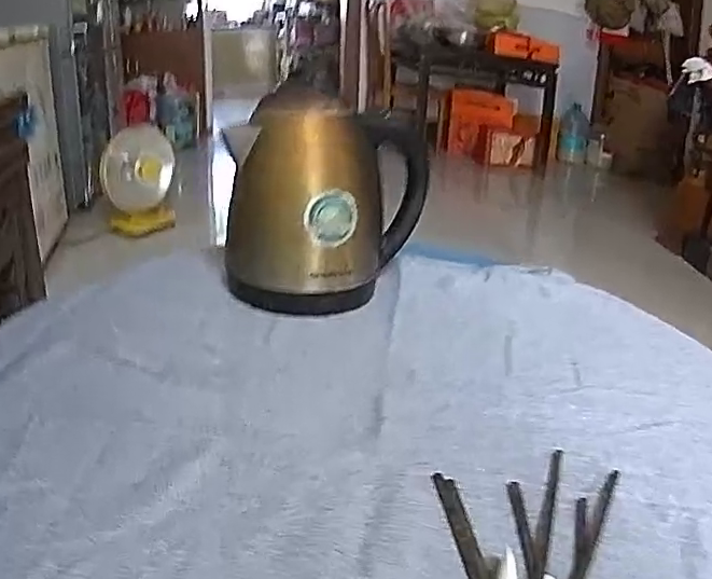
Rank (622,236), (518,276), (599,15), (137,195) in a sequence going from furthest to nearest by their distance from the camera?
(599,15), (622,236), (137,195), (518,276)

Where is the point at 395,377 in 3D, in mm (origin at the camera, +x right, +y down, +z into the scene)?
(34, 73, 553)

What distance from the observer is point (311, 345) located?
1.947ft

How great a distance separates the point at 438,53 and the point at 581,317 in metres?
3.593

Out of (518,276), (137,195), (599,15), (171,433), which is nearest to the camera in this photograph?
(171,433)

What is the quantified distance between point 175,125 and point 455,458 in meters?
3.945

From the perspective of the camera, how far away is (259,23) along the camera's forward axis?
4.585m

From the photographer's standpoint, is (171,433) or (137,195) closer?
(171,433)

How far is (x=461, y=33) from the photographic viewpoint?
3.896 metres

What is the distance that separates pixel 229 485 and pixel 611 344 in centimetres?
44.1

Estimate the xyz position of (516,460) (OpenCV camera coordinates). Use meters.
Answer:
(0.120, 0.120, 0.465)

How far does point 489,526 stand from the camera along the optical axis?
400 mm

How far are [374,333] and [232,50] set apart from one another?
4501 mm

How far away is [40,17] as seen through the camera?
2455 mm

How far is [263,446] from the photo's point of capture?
0.452 meters

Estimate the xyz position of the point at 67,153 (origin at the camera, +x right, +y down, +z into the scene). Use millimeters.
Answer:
(-1181, -637, 2606)

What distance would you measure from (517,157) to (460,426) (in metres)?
3.995

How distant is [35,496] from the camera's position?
1.249ft

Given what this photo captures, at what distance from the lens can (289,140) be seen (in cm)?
60.5

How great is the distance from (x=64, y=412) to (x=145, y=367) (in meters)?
0.087

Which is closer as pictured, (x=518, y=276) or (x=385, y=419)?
(x=385, y=419)

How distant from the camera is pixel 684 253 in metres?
3.098

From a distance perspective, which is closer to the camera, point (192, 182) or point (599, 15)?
point (192, 182)
